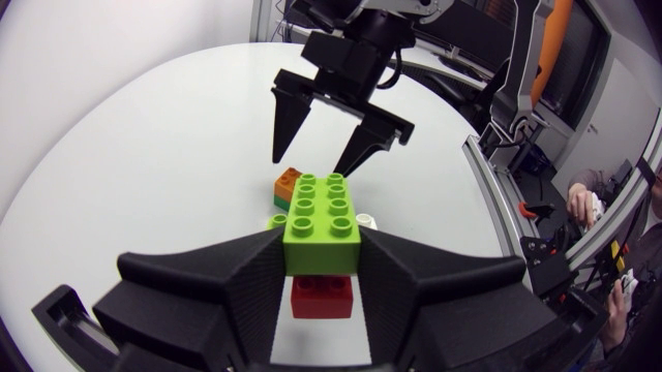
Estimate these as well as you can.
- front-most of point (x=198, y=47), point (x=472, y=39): Point (x=198, y=47).
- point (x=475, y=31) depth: 129.8 cm.
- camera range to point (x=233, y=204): 26.4 cm.
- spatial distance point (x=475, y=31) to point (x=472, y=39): 8.0 cm.
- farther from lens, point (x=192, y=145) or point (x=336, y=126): Point (x=336, y=126).
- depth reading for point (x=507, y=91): 33.4 cm.
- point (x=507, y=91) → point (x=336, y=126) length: 35.8 cm.
